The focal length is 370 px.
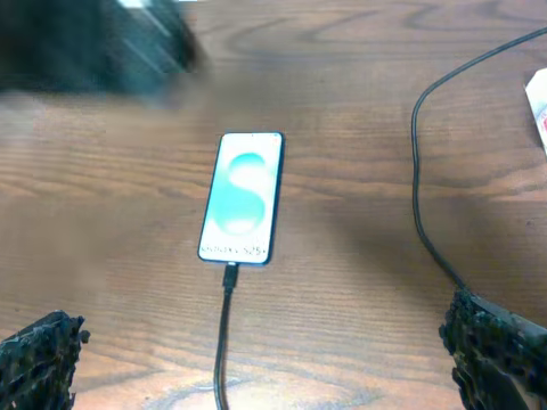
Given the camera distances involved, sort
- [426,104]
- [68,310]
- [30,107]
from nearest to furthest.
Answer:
[68,310], [426,104], [30,107]

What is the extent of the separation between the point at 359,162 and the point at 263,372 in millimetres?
233

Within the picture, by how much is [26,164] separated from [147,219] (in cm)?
20.7

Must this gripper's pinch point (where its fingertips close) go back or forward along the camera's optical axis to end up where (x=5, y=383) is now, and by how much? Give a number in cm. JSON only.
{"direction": "back", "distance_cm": 2.9}

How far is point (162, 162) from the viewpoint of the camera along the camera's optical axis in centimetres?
43.8

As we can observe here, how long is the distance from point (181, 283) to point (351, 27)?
1.288 feet

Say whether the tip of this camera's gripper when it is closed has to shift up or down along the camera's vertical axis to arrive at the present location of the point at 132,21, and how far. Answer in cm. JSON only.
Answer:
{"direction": "up", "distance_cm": 11.9}

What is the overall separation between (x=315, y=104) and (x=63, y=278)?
34.9cm

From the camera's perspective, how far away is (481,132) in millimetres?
404

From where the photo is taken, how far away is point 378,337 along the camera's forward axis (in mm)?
327

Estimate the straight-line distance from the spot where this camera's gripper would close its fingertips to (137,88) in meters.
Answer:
0.131

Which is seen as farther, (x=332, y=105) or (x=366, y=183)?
(x=332, y=105)

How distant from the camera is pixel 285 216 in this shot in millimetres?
388

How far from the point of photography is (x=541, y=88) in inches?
15.24

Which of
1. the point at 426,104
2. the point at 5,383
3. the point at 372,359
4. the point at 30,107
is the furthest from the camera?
the point at 30,107

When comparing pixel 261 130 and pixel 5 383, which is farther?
pixel 261 130

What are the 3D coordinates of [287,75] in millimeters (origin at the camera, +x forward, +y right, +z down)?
(474, 17, -166)

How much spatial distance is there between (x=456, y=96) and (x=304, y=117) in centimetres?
17.0

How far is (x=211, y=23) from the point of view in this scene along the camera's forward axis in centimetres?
53.8

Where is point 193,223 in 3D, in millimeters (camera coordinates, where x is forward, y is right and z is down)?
(397, -88, 20)

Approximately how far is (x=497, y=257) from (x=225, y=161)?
0.932ft

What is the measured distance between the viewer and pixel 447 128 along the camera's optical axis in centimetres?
41.2

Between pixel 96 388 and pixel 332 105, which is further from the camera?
pixel 332 105

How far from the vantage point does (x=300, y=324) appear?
1.114 feet

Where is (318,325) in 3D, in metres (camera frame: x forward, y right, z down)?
(0.337, 0.040, 0.108)

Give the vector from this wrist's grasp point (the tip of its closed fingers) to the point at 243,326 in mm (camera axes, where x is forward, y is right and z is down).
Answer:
(249, -22, 79)

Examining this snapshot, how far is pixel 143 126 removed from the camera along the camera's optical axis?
1.534 feet
